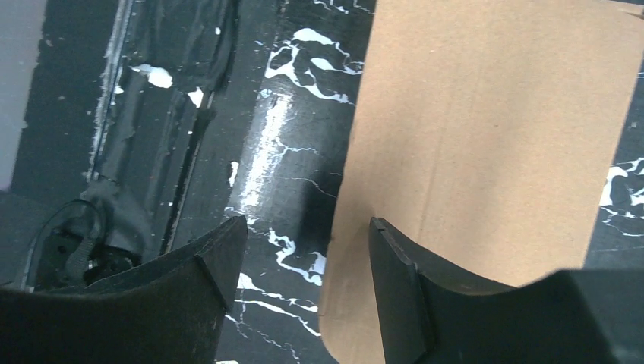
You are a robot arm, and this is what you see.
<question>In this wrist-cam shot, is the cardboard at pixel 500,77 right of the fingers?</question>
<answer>yes</answer>
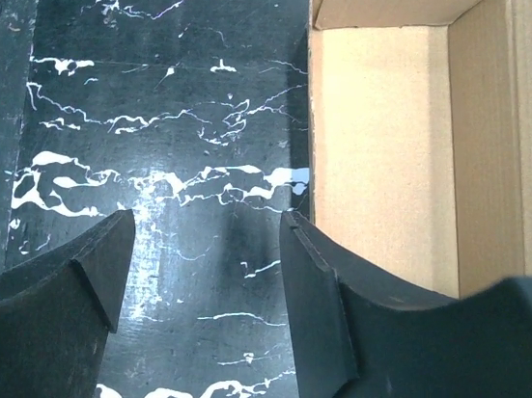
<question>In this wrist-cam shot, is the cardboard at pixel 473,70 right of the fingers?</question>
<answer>yes</answer>
